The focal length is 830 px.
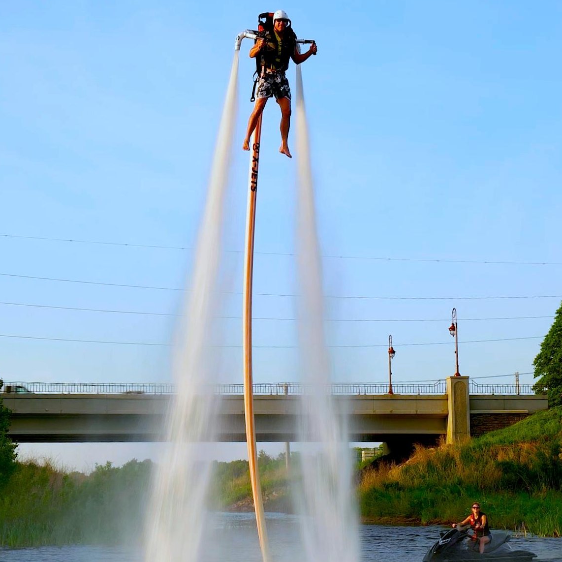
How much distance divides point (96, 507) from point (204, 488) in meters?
18.6

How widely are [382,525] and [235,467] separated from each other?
9.76 meters

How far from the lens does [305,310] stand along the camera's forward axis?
34.3 feet

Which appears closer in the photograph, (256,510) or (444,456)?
(256,510)

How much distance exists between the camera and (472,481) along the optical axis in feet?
131

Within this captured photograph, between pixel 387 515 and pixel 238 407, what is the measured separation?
38.9 ft

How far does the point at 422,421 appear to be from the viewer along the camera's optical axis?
5239 centimetres

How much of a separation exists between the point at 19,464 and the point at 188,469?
23.0 m

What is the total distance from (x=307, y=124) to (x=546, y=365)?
161 ft

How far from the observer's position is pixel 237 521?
38.5 m

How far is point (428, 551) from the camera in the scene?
878 inches

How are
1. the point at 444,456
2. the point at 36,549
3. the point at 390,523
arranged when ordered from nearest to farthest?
the point at 36,549, the point at 390,523, the point at 444,456

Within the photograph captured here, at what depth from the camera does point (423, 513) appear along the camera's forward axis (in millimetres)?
36209

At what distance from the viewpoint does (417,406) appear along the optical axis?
5120cm

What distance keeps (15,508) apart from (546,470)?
81.7ft

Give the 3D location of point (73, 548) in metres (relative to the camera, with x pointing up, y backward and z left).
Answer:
(-8.08, -25.06, 6.26)

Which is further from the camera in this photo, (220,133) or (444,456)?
(444,456)

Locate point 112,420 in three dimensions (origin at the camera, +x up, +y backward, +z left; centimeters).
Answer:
(-844, -5020, 1017)

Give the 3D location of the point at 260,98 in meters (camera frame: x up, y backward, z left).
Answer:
(2.29, -10.40, 0.26)

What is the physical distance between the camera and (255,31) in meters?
10.5

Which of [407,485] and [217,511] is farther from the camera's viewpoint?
[407,485]

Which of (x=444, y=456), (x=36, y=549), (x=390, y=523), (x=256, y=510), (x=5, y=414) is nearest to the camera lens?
(x=256, y=510)

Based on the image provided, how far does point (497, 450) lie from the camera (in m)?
44.6
